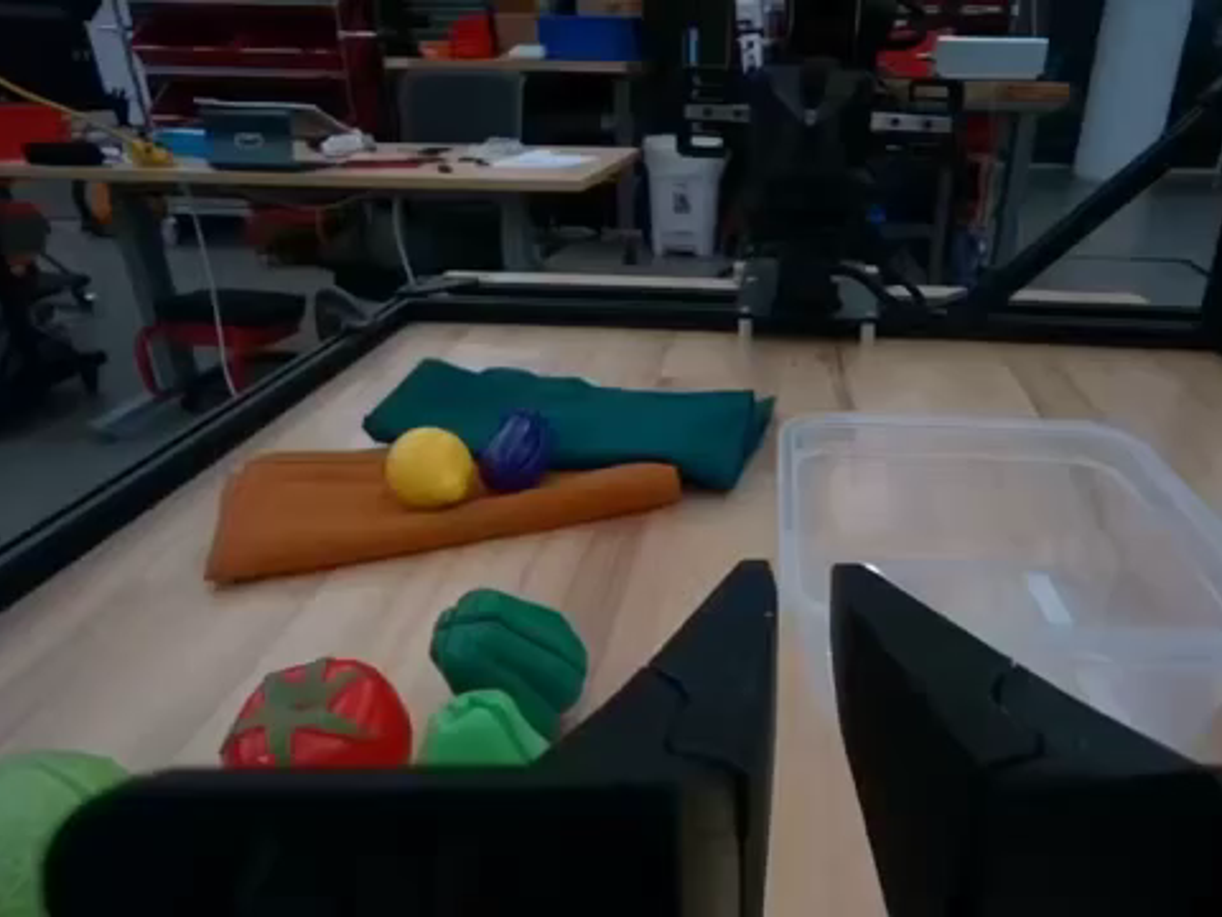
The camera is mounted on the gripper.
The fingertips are 16.8 cm off the table.
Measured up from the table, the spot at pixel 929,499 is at 2.5 cm.
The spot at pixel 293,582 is 0.0 cm above the table.
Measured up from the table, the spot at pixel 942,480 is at 3.7 cm.
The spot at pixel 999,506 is 2.4 cm above the table.
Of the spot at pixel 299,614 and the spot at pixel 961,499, the spot at pixel 299,614 is lower.
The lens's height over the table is 23.6 cm.
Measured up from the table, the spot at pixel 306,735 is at 4.5 cm.
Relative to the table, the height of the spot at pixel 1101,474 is 5.2 cm.
